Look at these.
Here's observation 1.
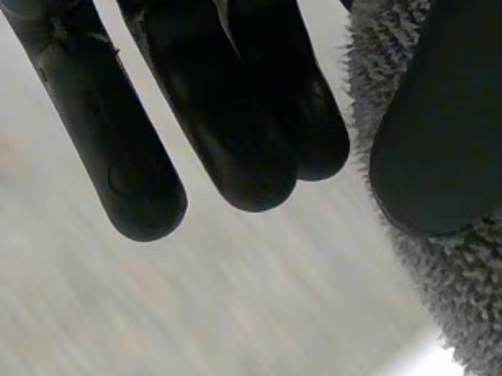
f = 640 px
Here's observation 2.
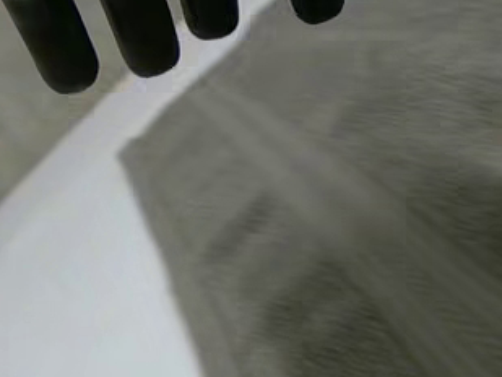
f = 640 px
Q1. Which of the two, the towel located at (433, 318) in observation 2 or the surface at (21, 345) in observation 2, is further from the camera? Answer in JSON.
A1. {"estimate": "surface at (21, 345) in observation 2"}

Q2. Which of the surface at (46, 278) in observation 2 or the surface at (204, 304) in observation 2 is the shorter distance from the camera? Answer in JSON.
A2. {"estimate": "surface at (204, 304) in observation 2"}

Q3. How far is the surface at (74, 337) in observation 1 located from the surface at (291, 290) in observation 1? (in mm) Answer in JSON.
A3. {"estimate_mm": 211}

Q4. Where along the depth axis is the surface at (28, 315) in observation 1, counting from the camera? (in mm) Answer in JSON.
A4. {"estimate_mm": 615}

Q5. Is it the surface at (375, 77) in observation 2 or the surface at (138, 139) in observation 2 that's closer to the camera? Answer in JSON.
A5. {"estimate": "surface at (375, 77) in observation 2"}

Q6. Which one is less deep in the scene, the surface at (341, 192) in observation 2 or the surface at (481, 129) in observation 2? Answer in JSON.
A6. {"estimate": "surface at (481, 129) in observation 2"}

